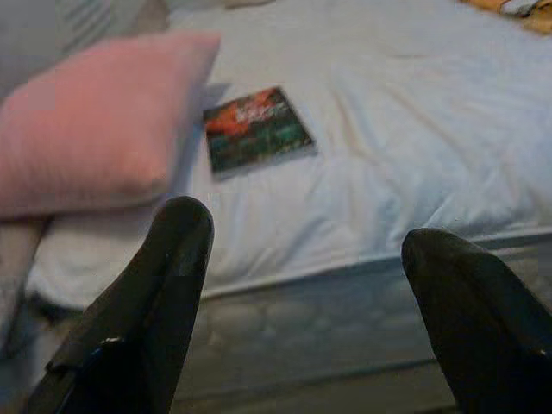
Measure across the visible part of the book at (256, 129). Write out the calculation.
Physical size ≈ 13.5 cm
Endpoints: (208, 143), (299, 118)
Size in the image = √((299 − 208)² + (143 − 118)²) = 94 px
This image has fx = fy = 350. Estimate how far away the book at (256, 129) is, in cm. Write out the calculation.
Distance from the camera = focal length × physical size / size in the image = 350 × 13.5 / 94 = 50.3 cm
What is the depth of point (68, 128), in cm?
37.4
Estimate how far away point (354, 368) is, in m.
0.52
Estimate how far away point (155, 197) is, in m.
0.37
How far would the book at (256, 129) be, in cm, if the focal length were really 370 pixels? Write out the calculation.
Distance from the camera = focal length × physical size / size in the image = 370 × 13.5 / 94 = 53.1 cm
